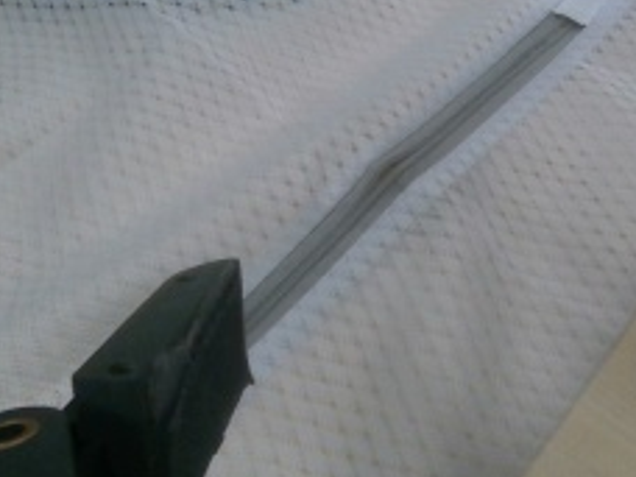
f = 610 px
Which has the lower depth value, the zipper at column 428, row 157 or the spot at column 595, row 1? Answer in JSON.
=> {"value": "zipper at column 428, row 157"}
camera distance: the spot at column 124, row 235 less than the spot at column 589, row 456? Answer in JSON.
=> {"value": false}
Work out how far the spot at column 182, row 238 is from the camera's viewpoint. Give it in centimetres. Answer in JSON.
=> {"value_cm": 19.3}
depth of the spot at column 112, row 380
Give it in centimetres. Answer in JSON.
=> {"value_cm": 6.6}
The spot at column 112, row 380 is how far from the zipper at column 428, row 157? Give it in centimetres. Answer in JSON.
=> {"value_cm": 14.8}
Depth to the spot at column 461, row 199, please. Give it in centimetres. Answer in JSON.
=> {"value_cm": 18.5}
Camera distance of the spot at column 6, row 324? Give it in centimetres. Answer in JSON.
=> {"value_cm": 18.4}
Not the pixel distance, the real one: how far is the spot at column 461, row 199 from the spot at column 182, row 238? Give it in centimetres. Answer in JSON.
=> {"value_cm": 8.7}
